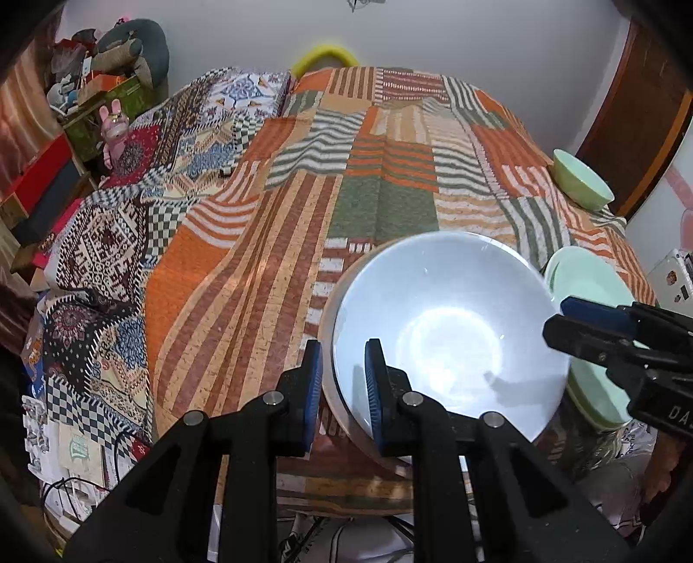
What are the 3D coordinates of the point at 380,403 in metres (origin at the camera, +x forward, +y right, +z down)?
(0.078, 0.011, 0.039)

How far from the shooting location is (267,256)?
0.217 m

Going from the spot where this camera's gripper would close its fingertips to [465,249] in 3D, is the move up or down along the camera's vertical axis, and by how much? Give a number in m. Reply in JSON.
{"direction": "up", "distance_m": 0.055}

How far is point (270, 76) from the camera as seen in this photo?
1.742 feet

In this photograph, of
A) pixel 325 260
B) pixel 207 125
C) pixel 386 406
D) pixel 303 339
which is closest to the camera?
pixel 386 406

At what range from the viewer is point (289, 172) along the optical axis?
0.317 metres

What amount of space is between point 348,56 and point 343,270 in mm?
1426

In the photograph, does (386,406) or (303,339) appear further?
(303,339)

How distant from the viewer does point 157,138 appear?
494 millimetres

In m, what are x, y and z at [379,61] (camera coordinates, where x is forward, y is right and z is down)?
(1.088, 0.175, -1.194)

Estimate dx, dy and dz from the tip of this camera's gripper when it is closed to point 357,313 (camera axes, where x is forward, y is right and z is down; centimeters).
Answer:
(1.4, 0.6, -1.6)

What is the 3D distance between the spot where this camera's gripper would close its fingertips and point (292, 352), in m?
0.053

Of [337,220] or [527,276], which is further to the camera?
[337,220]

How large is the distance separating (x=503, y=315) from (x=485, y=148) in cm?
34.6

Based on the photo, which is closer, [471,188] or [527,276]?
[527,276]

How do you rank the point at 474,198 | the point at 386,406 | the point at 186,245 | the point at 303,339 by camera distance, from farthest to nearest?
the point at 474,198 → the point at 186,245 → the point at 303,339 → the point at 386,406

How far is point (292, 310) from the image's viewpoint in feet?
0.620

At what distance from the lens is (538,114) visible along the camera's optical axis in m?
1.313

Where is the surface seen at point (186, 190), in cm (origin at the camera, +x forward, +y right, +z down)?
(40.6, -29.7, -16.4)

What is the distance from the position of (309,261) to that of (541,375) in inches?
7.68

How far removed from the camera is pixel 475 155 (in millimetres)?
355

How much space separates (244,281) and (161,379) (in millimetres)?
117

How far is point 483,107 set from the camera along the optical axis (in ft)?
1.755

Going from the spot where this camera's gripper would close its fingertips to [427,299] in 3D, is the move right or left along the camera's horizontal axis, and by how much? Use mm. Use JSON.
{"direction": "right", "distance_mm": 53}

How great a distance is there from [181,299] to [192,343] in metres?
0.047

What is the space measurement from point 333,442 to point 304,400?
3.22 inches

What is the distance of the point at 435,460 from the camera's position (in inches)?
2.05
